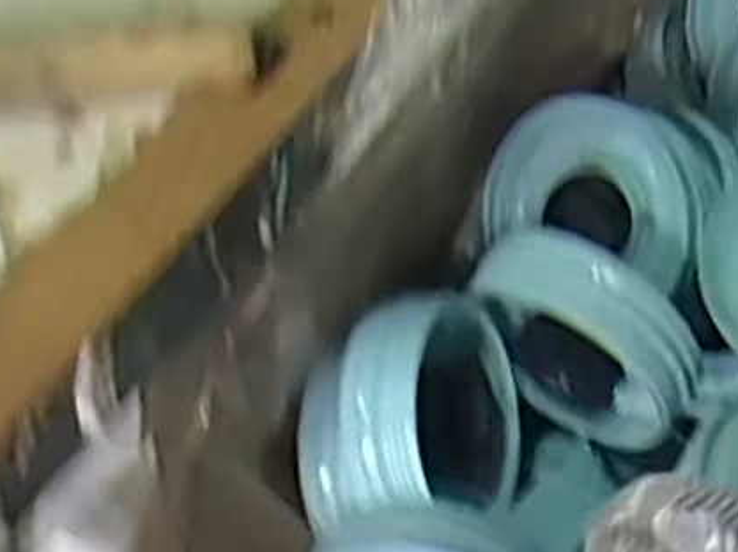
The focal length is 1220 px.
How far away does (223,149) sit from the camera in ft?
1.658

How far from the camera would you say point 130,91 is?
0.519m

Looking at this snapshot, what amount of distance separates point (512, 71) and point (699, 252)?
267 mm

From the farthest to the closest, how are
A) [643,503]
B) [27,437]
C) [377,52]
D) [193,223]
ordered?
[377,52]
[193,223]
[27,437]
[643,503]

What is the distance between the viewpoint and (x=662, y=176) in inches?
26.27

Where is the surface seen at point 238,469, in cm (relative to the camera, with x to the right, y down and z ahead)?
(-6.3, 9.4, 59.1)

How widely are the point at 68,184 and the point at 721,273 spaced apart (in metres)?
0.346

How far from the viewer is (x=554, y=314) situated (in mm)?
622

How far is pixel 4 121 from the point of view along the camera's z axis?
0.516 m

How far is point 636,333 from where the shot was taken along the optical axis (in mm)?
615

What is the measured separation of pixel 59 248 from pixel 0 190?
40 millimetres

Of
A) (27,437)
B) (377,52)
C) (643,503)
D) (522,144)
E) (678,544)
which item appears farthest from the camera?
(522,144)

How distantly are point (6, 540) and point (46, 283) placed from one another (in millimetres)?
98

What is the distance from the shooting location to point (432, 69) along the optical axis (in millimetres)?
567

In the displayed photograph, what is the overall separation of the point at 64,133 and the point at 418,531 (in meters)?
0.237

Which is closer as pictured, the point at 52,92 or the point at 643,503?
the point at 643,503

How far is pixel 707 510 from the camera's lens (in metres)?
0.317

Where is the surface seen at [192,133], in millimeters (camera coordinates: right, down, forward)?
(-71, -57, 509)

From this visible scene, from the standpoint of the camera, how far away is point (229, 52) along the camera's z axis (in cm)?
51.7

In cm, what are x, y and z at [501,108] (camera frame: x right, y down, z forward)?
(9.6, -11.9, 88.9)

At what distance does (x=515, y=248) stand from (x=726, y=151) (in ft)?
0.545

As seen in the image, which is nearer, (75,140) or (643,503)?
(643,503)

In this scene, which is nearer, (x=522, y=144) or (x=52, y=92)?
(x=52, y=92)
